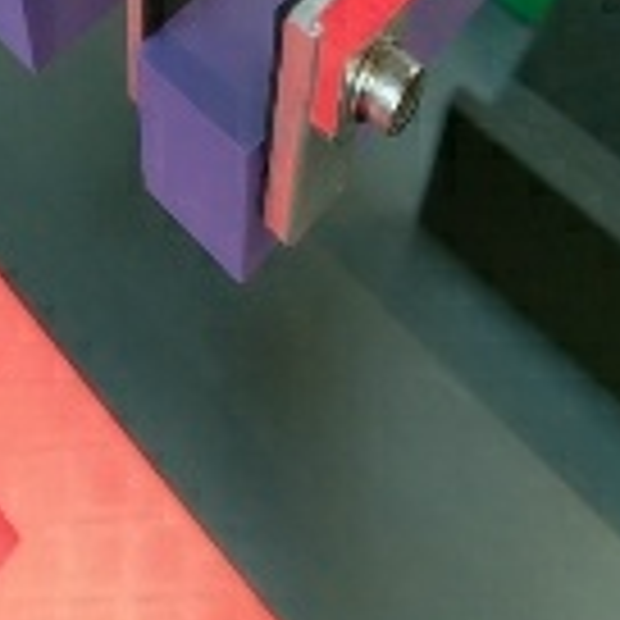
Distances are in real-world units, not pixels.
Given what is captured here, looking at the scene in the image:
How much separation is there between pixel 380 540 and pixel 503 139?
0.09 meters

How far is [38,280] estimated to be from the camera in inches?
9.49

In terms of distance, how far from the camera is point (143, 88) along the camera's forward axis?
0.451ft

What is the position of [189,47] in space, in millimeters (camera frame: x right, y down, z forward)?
(-23, -38, 134)

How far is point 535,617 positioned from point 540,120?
130 mm

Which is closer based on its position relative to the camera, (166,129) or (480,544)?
(166,129)

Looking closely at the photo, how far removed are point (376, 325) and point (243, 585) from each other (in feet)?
0.33

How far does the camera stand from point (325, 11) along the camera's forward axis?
106mm

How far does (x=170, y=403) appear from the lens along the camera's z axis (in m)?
0.23

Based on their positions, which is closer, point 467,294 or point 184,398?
point 184,398

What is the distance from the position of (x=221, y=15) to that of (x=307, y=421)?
0.383 feet

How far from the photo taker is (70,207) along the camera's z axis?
0.25 meters

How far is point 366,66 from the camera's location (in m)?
0.11

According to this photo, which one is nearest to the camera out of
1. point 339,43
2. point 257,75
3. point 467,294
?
point 339,43

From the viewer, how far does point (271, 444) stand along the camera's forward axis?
0.745 ft

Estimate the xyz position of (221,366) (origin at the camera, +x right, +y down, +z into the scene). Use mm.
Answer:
(-30, 14, 235)

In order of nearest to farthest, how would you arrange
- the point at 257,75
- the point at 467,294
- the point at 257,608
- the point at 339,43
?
1. the point at 339,43
2. the point at 257,75
3. the point at 257,608
4. the point at 467,294

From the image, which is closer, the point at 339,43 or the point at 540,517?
the point at 339,43

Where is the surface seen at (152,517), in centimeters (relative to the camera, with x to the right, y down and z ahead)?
(-3.6, 3.6, 16.3)

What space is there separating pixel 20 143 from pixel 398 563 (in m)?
0.18

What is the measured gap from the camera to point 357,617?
21.1cm

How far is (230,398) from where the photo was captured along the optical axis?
231 millimetres

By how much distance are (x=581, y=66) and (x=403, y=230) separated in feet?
0.25
